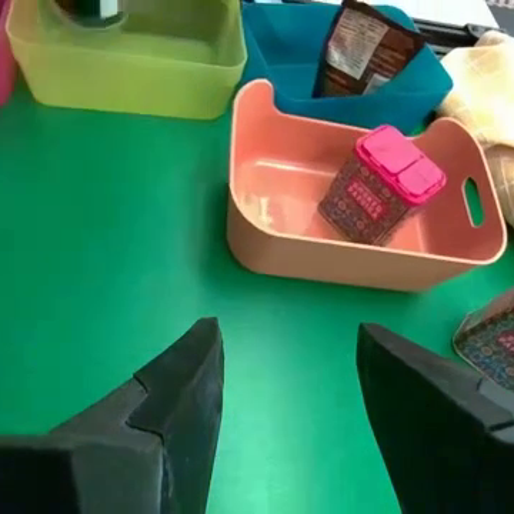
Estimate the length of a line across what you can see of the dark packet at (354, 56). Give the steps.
Real span ≈ 7.3 cm
Opposite edges: (324, 43), (397, 74)
Span in pixels = √((397 − 324)² + (74 − 43)²) = 79 px
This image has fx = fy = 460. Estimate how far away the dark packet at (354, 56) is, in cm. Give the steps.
Depth = focal length × real span / span in pixels = 460 × 7.3 / 79 = 42.5 cm
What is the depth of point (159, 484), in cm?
6.1
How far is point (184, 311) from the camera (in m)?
0.336
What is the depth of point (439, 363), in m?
0.079
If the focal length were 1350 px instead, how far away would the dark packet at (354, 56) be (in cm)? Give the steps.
Depth = focal length × real span / span in pixels = 1350 × 7.3 / 79 = 124.7 cm
